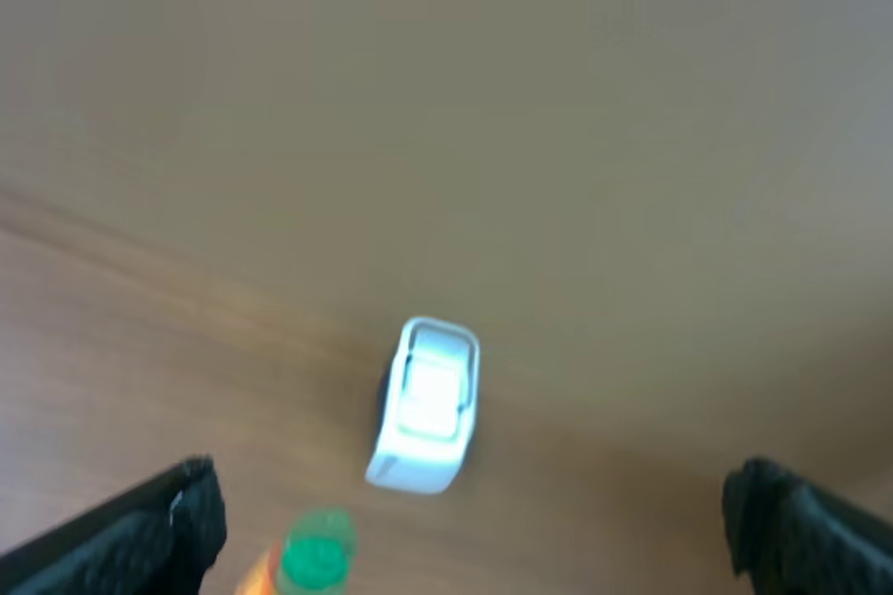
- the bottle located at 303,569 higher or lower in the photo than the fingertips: lower
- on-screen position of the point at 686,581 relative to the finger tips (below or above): below
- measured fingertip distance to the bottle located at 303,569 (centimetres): 24
